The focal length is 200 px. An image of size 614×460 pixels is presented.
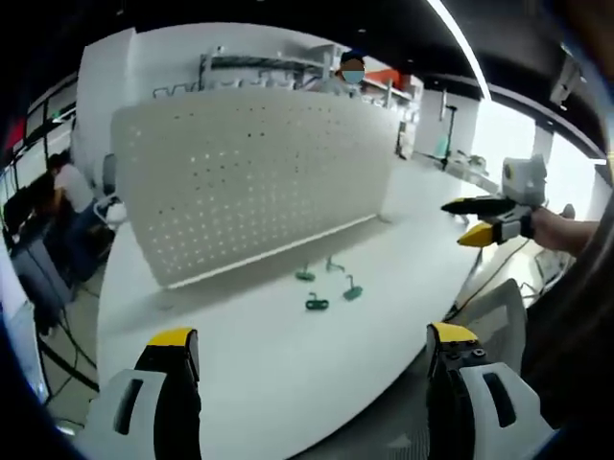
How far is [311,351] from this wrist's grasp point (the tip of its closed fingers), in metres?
0.219

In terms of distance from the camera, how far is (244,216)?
0.397 m

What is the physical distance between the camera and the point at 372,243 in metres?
0.557

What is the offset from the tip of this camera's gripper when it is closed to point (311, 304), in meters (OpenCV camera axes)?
(0.005, 0.079, 0.237)

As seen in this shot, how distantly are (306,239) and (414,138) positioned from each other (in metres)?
5.161

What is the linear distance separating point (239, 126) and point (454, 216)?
927 mm

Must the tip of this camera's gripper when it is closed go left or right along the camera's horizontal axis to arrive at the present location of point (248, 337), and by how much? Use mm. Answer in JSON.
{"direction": "left", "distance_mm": 101}

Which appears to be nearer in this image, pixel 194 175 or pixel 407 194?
pixel 194 175

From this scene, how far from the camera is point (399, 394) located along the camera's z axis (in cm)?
21.8

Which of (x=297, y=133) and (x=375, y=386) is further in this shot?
(x=297, y=133)

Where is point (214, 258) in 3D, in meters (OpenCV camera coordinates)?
(-0.204, 0.052, 0.400)

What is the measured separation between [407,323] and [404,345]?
0.051 meters

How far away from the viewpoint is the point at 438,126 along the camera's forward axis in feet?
12.161

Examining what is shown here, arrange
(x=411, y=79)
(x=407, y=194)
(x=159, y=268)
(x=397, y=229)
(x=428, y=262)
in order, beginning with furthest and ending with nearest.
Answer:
(x=411, y=79), (x=407, y=194), (x=397, y=229), (x=428, y=262), (x=159, y=268)

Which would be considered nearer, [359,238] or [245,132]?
[245,132]

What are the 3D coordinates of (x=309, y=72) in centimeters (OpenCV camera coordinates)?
(-1.0, -245.6, 238.4)

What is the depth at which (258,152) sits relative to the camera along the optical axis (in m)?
0.347

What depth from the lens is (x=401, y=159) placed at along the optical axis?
5.739ft

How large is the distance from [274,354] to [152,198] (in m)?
0.329

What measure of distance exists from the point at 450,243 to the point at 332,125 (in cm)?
54.0

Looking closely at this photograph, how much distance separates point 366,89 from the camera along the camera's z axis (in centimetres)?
290.2

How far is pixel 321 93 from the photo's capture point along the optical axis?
1.148 ft

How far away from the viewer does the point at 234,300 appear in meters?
0.367

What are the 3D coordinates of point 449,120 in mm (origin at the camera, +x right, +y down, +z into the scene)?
(3276, -2673, 3397)

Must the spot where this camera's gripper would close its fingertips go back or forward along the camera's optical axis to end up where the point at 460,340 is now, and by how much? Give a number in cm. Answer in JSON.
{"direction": "back", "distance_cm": 5.4}

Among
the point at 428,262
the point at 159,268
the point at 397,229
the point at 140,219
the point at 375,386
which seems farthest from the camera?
the point at 397,229

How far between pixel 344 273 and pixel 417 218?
45.1 cm
